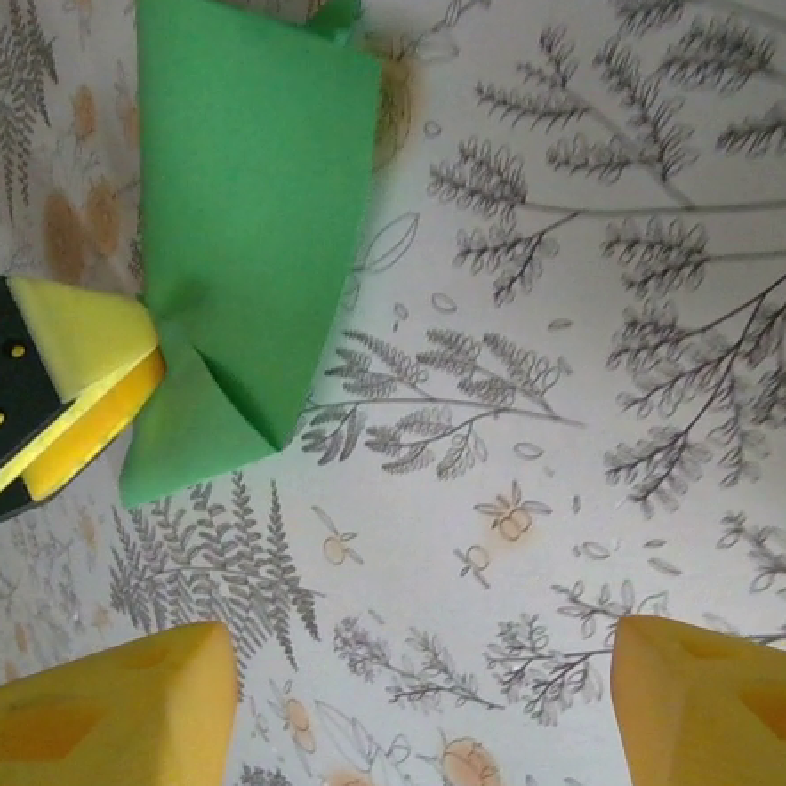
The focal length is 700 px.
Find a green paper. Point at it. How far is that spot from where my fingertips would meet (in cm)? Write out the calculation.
Where the fingertips would meet: pixel (424, 653), depth ≈ 9.3 cm
Green paper: pixel (255, 104), depth ≈ 16.9 cm
Forward = object depth - fingertip depth = 16.9 - 9.3 = 7.6 cm
Right of the fingertips ≈ -4.1 cm
Down from the fingertips ≈ -10.5 cm
Straight-line distance = sqrt(forward^2 + right^2 + down^2) = sqrt(7.6^2 + (-4.1)^2 + (-10.5)^2) = 13.6 cm
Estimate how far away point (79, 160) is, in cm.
26.5
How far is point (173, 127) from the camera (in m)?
0.19
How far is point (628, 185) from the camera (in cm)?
12.0
